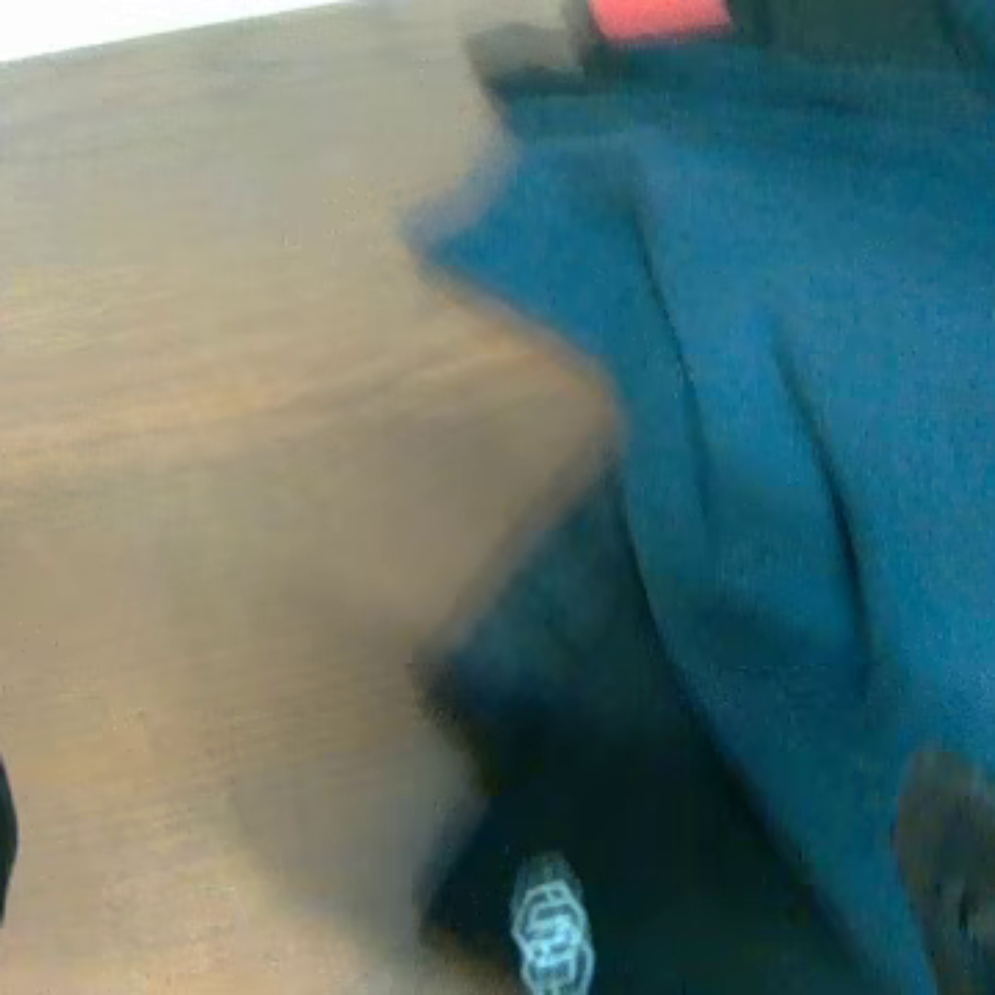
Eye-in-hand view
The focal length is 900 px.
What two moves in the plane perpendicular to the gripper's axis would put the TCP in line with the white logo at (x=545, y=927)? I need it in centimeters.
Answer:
2.3 cm right, 11.1 cm down
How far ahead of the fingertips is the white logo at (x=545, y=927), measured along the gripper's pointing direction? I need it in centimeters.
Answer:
Approx. 7.9 cm
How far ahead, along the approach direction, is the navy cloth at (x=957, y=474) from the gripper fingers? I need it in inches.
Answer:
Approx. 6.1 in
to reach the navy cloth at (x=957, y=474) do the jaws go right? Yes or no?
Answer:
Yes
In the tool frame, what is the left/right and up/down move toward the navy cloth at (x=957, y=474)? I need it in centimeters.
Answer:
14.0 cm right, 2.6 cm down
